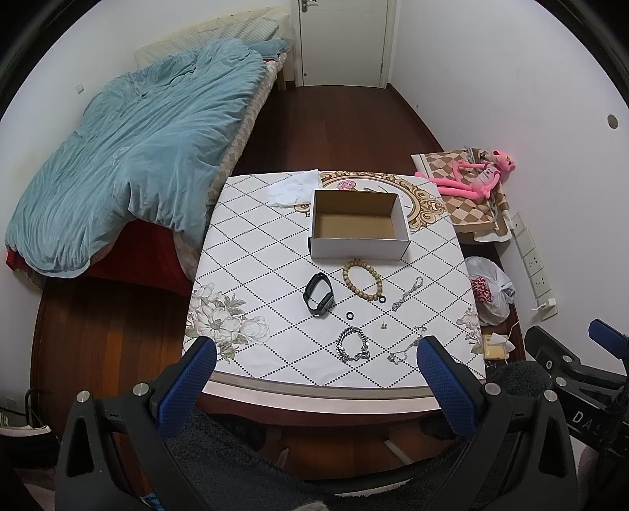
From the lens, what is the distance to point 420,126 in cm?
148.2

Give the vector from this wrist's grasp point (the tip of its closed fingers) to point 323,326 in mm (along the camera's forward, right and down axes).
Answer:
(272, 13, 67)

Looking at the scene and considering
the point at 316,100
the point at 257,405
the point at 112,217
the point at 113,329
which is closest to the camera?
the point at 257,405

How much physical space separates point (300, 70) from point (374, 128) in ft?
3.675

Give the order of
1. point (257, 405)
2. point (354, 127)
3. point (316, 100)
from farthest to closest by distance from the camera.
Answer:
point (316, 100) > point (354, 127) > point (257, 405)

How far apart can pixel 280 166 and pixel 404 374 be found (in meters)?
1.237

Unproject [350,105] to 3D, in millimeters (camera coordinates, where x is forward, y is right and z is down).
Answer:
(1682, 283, -1350)

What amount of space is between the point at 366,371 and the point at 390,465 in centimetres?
58.6

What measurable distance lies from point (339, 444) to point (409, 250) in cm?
65.8

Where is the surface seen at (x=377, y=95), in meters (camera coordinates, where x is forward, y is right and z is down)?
(1.835, 0.588, -1.645)

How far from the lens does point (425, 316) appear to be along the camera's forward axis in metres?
0.406

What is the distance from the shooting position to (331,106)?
1.666 metres

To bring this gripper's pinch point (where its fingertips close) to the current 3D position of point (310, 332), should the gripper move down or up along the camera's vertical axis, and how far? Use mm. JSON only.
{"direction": "down", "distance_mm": 76}

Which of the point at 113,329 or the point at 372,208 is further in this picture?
the point at 113,329

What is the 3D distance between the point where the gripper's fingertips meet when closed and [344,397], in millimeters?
279

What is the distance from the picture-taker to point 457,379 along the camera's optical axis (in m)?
0.073

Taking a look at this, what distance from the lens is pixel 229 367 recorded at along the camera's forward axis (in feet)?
1.206

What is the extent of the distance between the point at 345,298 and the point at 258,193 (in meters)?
0.329

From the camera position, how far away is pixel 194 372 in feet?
0.276

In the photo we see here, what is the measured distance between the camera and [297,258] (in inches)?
18.41

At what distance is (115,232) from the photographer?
0.426 metres

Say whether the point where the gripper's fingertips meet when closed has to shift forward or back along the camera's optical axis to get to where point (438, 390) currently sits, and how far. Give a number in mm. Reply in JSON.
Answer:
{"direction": "back", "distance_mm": 46}

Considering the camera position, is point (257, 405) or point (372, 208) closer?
point (257, 405)

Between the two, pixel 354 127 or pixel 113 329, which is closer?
pixel 113 329

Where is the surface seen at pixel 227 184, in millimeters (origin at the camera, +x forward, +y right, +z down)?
(576, -232, -215)

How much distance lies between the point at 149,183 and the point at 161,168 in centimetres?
4.4

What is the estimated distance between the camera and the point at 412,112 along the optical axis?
1568 millimetres
